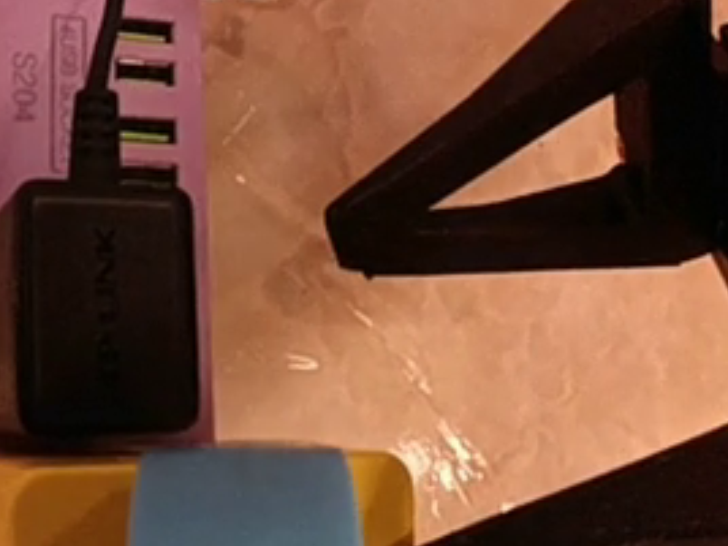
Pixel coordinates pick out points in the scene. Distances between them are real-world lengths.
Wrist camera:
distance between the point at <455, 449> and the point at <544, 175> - 0.09 m.
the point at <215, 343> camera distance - 0.22 m.
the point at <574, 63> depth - 0.15 m.
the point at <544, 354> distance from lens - 0.27 m.
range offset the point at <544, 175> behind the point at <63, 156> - 0.11 m.
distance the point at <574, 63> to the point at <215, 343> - 0.11 m.
